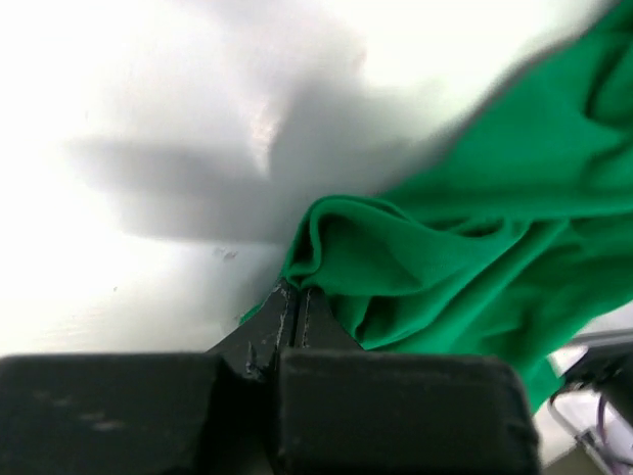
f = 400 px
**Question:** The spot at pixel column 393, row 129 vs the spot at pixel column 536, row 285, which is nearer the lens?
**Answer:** The spot at pixel column 393, row 129

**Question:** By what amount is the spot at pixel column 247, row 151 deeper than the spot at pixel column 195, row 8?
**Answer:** 30 mm

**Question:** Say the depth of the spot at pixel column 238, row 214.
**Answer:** 146 mm

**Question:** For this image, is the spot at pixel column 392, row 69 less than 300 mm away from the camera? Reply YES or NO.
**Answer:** YES

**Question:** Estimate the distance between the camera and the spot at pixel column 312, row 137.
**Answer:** 136 mm

